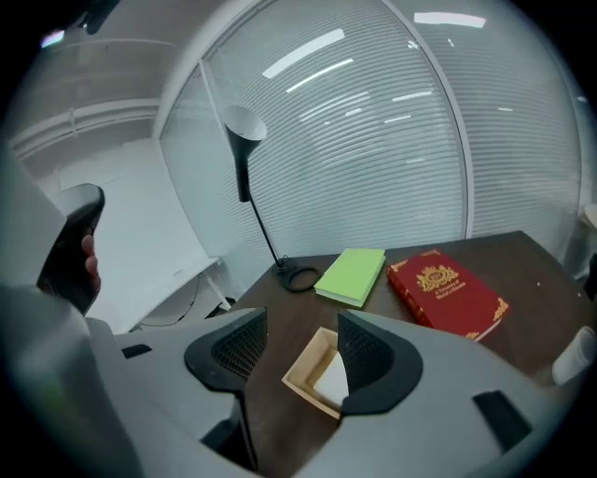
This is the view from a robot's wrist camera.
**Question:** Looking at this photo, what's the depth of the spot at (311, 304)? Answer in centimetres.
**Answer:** ~40.7 cm.

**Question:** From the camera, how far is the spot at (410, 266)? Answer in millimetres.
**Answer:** ~309 mm.

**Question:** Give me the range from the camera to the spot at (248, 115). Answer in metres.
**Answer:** ~0.343 m.

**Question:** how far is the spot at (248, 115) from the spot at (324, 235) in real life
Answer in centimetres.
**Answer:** ~63.0 cm.

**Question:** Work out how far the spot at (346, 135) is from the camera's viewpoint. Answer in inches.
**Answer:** ~18.8 in.

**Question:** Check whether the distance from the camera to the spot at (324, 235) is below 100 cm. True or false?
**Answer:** True.

